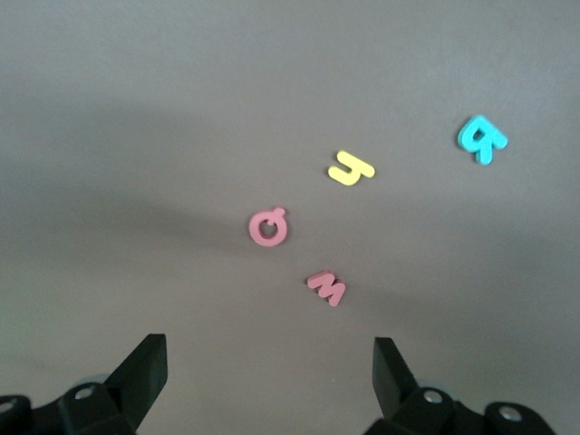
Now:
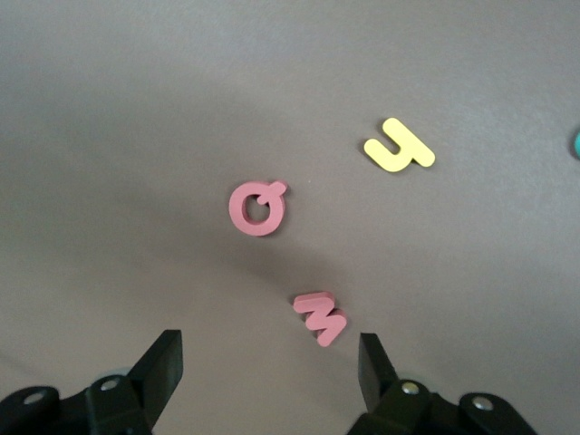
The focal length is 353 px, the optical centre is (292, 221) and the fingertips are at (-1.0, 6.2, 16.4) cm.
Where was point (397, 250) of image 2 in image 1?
[367, 232]
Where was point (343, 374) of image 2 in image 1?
[350, 323]
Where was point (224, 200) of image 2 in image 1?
[244, 227]
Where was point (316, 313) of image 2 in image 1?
[324, 285]
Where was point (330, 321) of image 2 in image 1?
[334, 288]
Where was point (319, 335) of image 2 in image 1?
[329, 300]
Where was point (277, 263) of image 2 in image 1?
[290, 259]
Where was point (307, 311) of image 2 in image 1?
[318, 286]
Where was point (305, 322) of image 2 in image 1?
[318, 293]
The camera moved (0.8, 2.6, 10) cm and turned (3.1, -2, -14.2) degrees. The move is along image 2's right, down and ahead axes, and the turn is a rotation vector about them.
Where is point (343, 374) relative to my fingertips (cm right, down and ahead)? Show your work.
Match in image 1: (350, 323)
Lens distortion: small, but there's too little parallax to triangulate reliably
Depth ≈ 23.5 cm
Right of the camera = (x − centre x) × depth / focal length = (343 − 292) × 23.5 / 353 = 3.4 cm
Down from the camera = (y − centre y) × depth / focal length = (374 − 221) × 23.5 / 353 = 10.2 cm
Offset = (right, down, depth) − fingertips = (3.4, 10.2, 23.5) − (-1.0, 6.2, 16.4) = (4.4, 4.0, 7.1) cm
Between the fingers? no
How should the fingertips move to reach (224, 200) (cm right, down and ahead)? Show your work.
Match in image 1: (244, 227)
Lens distortion: small
Corrected for the turn = (244, 227) rotated by (-3.1, 2, 14.2) degrees = (254, 235)
Shift in y = 235 − 200 = 35 px
Pixels from centre = 235 − 221 = 14 px
Depth = (focal length × move down − pixels from centre × move ahead) / shift = (353 × 2.6 − 14 × 10) / 35 = (917.8 − 140) / 35 = 777.8 / 35 = 22.2 cm
Right of the camera = (x − centre x) × depth / focal length = (224 − 292) × 22.2 / 353 = -4.3 cm
Down from the camera = (y − centre y) × depth / focal length = (200 − 221) × 22.2 / 353 = -1.3 cm
Offset = (right, down, depth) − fingertips = (-4.3, -1.3, 22.2) − (-1.0, 6.2, 16.4) = (-3.3, -7.5, 5.8) cm
Between the fingers? no
